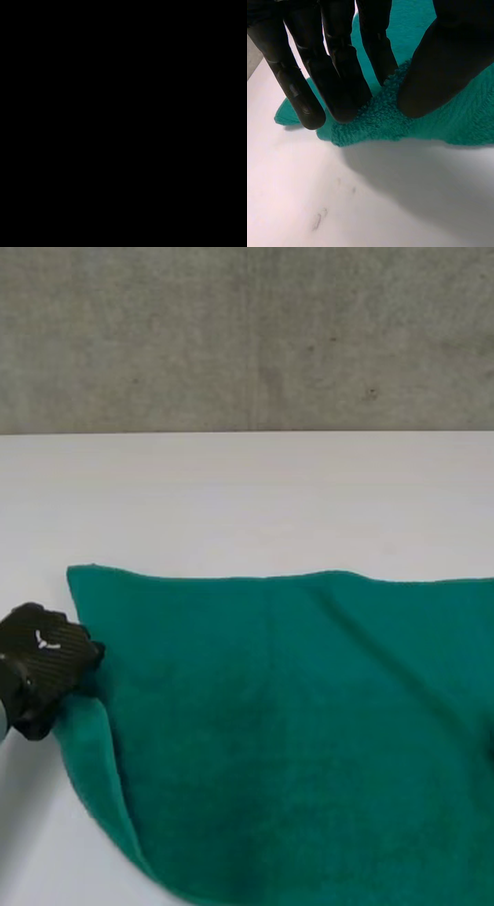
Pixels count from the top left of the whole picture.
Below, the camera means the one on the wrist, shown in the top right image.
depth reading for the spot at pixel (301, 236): 20.7 cm
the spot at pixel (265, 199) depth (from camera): 27.1 cm
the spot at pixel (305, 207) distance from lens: 22.2 cm
